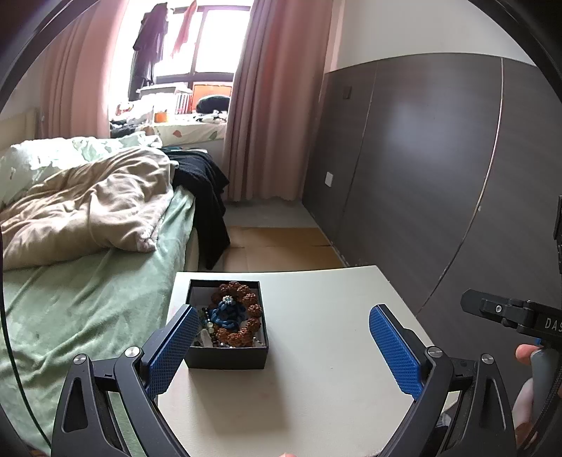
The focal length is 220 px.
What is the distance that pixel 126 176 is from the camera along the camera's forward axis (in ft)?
1.677

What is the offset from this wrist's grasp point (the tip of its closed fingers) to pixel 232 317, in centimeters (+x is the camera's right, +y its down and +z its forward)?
(-6.6, 6.1, 13.9)

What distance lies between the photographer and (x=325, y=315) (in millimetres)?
341

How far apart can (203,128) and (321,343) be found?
162.3 centimetres

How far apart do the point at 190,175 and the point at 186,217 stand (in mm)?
208

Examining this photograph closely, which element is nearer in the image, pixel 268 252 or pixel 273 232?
pixel 268 252

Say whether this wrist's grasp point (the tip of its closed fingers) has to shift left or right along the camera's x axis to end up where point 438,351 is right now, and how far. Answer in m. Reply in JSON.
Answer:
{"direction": "right", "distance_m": 0.062}

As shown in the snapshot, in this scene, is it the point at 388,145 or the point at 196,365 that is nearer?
the point at 196,365

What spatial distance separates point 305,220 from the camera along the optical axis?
161.9 cm

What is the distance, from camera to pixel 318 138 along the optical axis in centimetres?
149.3

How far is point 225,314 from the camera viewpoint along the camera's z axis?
0.268 m

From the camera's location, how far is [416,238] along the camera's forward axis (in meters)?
0.708

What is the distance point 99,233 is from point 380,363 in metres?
0.566

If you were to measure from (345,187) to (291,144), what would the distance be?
23.23 inches

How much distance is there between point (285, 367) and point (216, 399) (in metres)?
0.102

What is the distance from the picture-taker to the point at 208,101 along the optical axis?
1403 mm

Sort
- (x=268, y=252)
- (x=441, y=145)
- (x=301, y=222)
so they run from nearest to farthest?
(x=441, y=145) < (x=268, y=252) < (x=301, y=222)

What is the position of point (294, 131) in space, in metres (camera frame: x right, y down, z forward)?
(0.088, -0.827, 1.430)

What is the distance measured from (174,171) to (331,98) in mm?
1199

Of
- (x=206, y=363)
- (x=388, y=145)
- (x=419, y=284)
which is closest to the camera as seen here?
(x=206, y=363)

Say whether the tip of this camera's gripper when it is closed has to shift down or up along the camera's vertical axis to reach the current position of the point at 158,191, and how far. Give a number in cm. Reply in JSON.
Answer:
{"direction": "up", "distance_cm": 20.6}

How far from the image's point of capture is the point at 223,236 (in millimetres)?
1112

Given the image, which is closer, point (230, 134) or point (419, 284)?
point (419, 284)

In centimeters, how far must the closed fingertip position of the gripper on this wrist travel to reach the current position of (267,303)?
22.8

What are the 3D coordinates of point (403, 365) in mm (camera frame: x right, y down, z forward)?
(49, 49, 67)

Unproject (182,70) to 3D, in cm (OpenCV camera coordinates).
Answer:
(-113.7, -196.3, 165.4)

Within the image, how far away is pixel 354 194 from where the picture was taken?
110.8 centimetres
